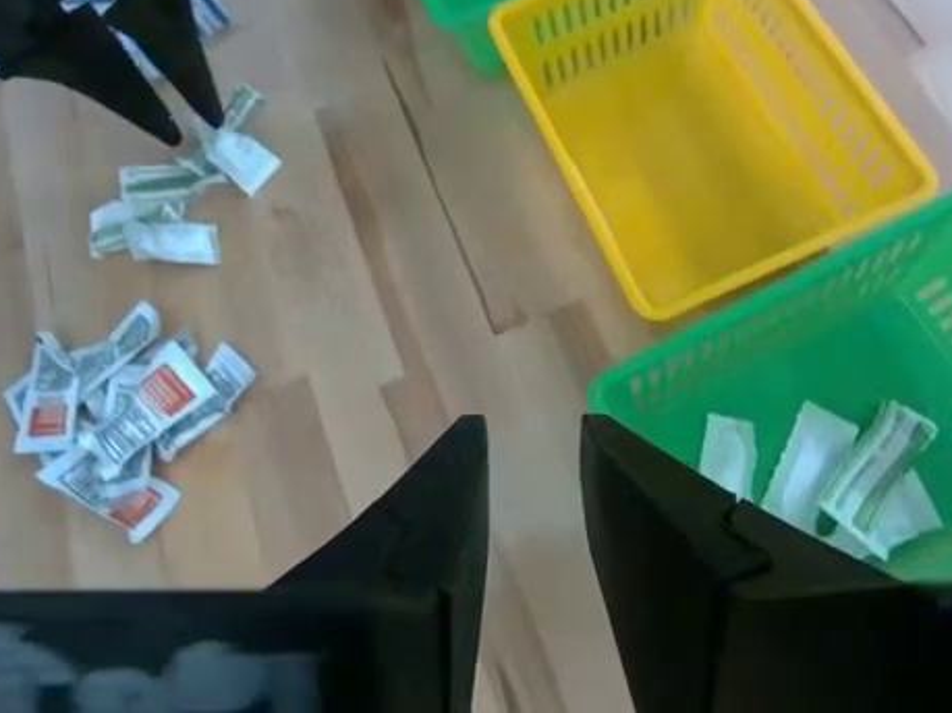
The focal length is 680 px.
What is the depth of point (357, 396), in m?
0.31
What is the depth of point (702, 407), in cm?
27.6
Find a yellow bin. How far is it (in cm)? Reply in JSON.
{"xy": [739, 154], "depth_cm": 30.3}
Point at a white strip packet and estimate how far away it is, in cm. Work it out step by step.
Location: (177, 388)
Edge pixels: (92, 450), (196, 365)
Span in pixels = √((196 − 92)² + (450 − 365)²) = 134 px
True span ≈ 6.0 cm
Distance from the camera = focal length × true span / span in pixels = 680 × 6.0 / 134 = 30.4 cm
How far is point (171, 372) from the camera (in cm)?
31.5
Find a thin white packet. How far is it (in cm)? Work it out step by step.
Location: (729, 454)
Edge pixels: (702, 453), (756, 460)
Span in pixels = √((756 − 702)² + (460 − 453)²) = 54 px
True span ≈ 2.1 cm
Distance from the camera = focal length × true span / span in pixels = 680 × 2.1 / 54 = 26.4 cm
